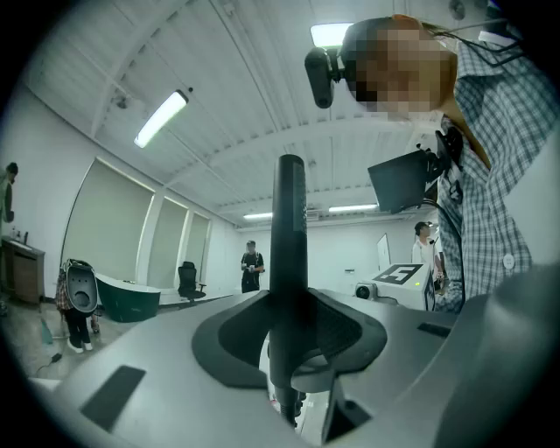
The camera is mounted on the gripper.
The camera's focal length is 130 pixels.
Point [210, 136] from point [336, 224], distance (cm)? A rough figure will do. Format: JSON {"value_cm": 427}
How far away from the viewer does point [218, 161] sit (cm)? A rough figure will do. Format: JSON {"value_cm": 216}
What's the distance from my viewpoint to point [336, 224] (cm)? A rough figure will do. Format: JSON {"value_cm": 437}
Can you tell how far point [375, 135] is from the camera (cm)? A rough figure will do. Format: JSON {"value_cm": 171}
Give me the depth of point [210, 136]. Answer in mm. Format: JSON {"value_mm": 1847}
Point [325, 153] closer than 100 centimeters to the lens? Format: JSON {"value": false}
